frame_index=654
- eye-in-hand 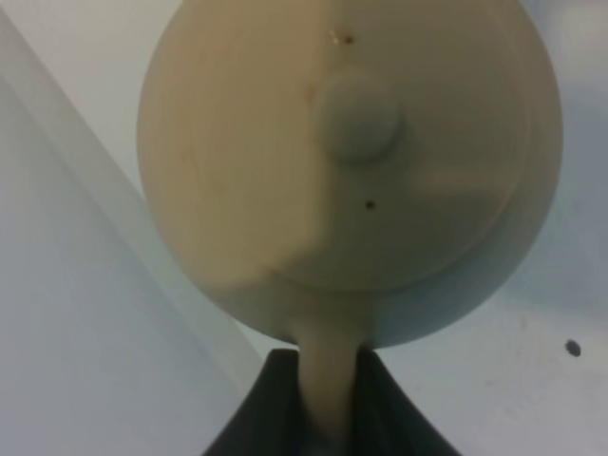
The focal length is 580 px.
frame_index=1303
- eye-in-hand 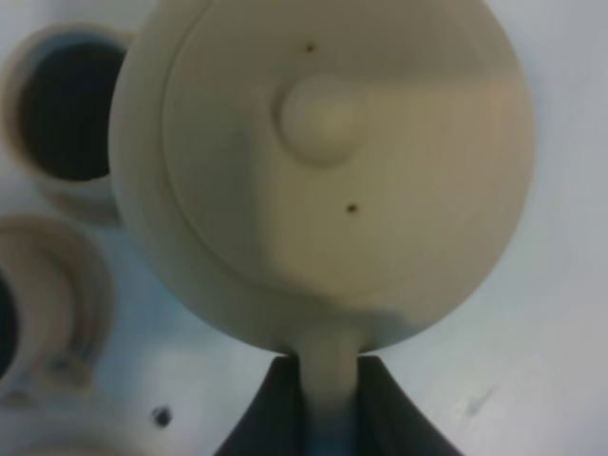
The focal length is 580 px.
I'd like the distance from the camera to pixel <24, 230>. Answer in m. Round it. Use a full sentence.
The scene depth at pixel <24, 230> is 0.22 m.
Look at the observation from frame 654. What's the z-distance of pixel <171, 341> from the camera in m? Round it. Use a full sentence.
The range from the camera to pixel <171, 341> is 0.39 m.
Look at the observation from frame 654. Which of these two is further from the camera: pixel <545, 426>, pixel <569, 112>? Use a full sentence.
Of pixel <545, 426> and pixel <569, 112>, the one farther from the camera is pixel <545, 426>.
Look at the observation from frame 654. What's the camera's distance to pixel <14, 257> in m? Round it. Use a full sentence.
Seen from the camera, pixel <14, 257> lies at a depth of 0.35 m.
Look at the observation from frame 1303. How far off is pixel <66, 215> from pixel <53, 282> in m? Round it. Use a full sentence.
The estimated distance from pixel <66, 215> to pixel <53, 282> is 0.03 m.
